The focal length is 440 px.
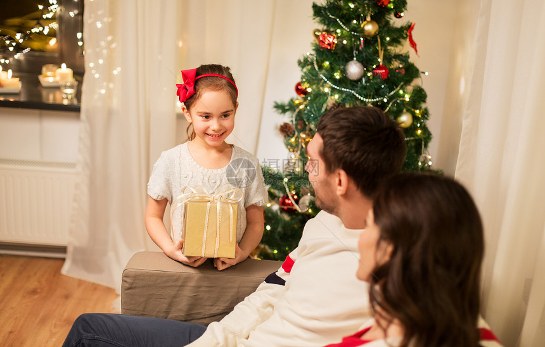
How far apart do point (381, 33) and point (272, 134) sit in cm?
96

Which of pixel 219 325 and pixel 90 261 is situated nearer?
pixel 219 325

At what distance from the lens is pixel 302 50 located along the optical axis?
100.0 inches

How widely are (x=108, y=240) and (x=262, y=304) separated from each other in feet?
5.09

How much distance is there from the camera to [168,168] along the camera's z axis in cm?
158

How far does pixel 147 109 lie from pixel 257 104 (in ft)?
1.99

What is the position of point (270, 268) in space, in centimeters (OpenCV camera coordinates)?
(-1, 33, 155)

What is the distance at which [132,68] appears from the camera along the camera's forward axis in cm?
229

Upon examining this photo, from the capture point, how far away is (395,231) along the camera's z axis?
0.77 meters

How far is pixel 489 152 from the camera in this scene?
1.16 metres

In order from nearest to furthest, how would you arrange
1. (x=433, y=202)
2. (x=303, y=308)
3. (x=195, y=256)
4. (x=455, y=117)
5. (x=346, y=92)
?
(x=433, y=202)
(x=303, y=308)
(x=195, y=256)
(x=346, y=92)
(x=455, y=117)

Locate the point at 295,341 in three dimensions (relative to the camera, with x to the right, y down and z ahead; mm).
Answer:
(58, 425, 1118)

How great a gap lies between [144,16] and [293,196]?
3.94 feet

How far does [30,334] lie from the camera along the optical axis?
6.68 feet

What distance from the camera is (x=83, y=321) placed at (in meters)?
1.33

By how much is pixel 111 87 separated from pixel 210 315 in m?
1.46

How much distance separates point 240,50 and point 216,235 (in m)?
1.29

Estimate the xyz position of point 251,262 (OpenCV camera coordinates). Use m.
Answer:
(-0.08, 0.32, 1.59)

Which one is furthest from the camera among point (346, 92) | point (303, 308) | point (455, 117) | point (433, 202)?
point (455, 117)

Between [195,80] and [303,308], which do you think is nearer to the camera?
[303,308]

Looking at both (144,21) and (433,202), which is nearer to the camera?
(433,202)

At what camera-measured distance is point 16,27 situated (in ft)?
8.78

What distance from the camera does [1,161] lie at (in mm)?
2516
